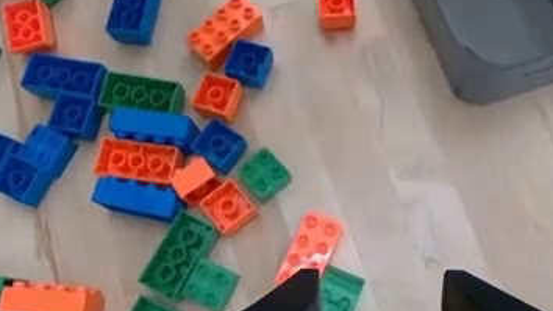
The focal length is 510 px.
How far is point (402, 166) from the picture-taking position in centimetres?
41.6

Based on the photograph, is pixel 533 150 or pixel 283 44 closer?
pixel 533 150

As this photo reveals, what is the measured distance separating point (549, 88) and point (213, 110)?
11.36 inches

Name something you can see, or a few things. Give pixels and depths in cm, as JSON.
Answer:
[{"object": "grey bin", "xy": [542, 17], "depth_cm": 44.4}]

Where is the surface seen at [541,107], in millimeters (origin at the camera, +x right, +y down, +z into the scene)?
(229, -42, 416)

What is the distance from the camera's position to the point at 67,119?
45.1cm

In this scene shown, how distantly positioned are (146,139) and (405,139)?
21.3cm

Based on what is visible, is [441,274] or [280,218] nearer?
[441,274]

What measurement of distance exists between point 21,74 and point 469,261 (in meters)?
0.42

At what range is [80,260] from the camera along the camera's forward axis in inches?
16.79

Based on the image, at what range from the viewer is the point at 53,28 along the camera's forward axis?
503 millimetres

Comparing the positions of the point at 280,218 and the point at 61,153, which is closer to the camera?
the point at 280,218

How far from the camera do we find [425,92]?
0.43m

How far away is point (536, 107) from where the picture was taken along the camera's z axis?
0.42 meters

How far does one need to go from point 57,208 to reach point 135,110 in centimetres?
10.7

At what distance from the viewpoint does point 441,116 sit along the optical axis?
426 millimetres

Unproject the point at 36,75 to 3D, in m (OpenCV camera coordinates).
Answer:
(-0.204, -0.067, 0.472)

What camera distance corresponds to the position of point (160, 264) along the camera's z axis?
1.305ft
